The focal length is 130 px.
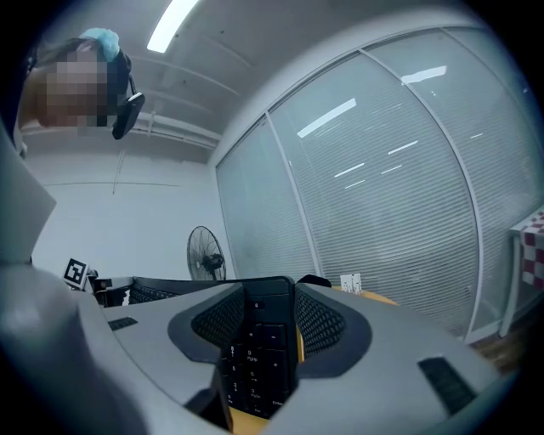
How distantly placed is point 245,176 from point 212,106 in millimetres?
1272

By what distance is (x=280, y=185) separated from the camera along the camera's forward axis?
1.007m

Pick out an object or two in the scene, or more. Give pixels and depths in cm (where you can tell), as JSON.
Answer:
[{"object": "fan", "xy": [204, 251], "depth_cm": 115.9}, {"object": "keyboard", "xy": [260, 353]}, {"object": "yellow table", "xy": [254, 420]}]

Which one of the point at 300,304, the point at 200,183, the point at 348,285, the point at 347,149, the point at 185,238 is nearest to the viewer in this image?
the point at 300,304

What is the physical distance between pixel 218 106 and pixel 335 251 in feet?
7.388

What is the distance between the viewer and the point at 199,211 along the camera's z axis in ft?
4.741

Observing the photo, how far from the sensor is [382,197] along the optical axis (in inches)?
22.47

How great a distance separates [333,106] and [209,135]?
4.825ft

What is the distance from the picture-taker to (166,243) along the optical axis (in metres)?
1.084

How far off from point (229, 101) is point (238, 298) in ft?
7.283

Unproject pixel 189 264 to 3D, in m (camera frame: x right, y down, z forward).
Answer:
(-0.843, 0.488, 1.136)

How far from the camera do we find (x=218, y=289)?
8.6 cm

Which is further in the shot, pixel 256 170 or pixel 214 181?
pixel 214 181

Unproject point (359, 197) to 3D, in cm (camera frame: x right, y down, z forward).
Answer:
(50.7, -11.2, 65.0)

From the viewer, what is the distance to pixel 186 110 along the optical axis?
121.0cm

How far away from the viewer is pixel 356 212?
2.187ft

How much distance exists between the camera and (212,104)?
1363mm

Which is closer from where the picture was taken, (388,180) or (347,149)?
(388,180)
